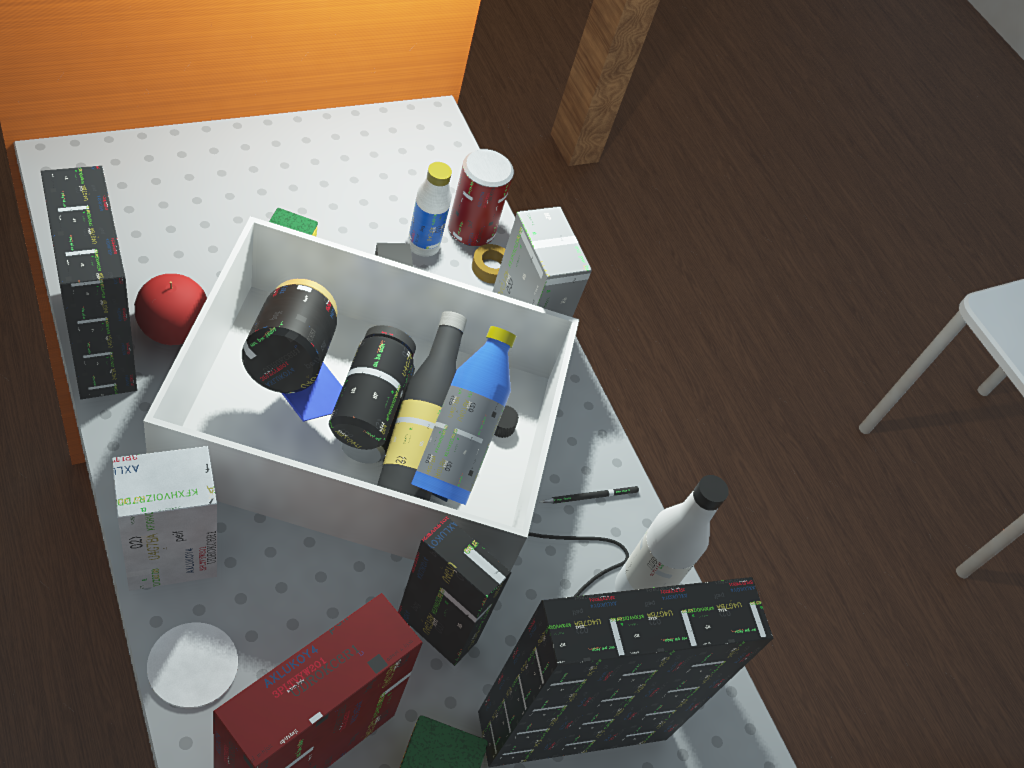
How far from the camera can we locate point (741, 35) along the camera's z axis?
3330mm

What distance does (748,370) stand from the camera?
2563 mm

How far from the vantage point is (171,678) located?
1.070 meters

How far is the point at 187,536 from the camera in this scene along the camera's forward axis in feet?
3.453

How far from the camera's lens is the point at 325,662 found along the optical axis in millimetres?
916

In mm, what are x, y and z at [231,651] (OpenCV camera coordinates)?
(-280, 267, 1097)

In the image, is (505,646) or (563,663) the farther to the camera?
(505,646)

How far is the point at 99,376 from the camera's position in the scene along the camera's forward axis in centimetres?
120.3

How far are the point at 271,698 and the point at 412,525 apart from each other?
289 millimetres

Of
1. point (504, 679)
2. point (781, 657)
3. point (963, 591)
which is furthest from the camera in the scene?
point (963, 591)

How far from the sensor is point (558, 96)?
2.982m

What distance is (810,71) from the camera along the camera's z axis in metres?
3.300

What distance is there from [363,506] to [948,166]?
2599 mm

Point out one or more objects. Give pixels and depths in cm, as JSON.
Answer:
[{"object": "jar", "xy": [373, 388], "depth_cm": 117.2}, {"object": "coaster", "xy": [192, 665], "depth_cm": 108.1}]

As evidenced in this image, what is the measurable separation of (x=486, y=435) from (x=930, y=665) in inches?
57.79

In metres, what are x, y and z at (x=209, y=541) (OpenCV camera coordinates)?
(-0.295, 0.154, 1.073)

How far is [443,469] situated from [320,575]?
179mm

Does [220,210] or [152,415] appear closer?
[152,415]
